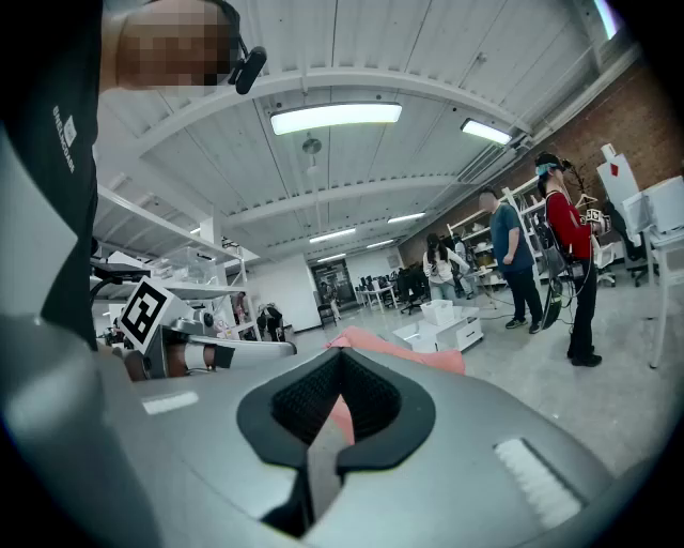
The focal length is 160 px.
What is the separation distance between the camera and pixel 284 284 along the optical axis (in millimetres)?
4917

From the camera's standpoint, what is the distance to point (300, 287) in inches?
195.22

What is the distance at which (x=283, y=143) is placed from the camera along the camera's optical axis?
159.6 centimetres

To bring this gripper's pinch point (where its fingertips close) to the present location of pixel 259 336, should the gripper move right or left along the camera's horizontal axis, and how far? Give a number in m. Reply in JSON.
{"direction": "left", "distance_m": 1.019}

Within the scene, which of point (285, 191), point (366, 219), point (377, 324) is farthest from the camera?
point (366, 219)

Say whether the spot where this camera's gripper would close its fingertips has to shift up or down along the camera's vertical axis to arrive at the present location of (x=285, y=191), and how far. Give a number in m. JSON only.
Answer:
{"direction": "up", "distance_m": 1.322}

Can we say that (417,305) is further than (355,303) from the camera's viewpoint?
No

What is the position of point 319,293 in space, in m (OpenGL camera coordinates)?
(-0.737, -0.841, -5.043)

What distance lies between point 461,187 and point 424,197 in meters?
1.141

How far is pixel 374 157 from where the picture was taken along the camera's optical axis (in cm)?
223.5

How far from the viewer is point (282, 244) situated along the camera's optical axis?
179.12 inches

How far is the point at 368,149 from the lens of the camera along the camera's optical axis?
2.031 m

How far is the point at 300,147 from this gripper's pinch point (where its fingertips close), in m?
2.302

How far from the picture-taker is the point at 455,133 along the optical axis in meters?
1.827

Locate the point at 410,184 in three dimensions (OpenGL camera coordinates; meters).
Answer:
(1.393, 1.677, -2.942)

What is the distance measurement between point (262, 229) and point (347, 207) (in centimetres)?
205.7

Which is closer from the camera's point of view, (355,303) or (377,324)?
(377,324)

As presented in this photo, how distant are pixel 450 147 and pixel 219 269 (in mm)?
4245

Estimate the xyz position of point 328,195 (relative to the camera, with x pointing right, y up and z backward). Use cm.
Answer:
(-24.1, 126.5, -270.8)

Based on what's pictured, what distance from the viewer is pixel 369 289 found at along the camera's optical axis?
5187mm

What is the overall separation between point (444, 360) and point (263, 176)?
9.098 feet

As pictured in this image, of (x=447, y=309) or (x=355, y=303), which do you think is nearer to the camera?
(x=447, y=309)

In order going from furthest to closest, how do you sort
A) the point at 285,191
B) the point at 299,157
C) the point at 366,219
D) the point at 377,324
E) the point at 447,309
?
1. the point at 366,219
2. the point at 377,324
3. the point at 285,191
4. the point at 299,157
5. the point at 447,309

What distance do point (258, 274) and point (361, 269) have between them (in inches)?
133.88

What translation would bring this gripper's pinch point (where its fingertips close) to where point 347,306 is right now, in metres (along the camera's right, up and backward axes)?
(0.186, -1.219, -5.020)

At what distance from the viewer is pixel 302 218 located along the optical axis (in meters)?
3.603

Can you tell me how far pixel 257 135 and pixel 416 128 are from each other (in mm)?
2068
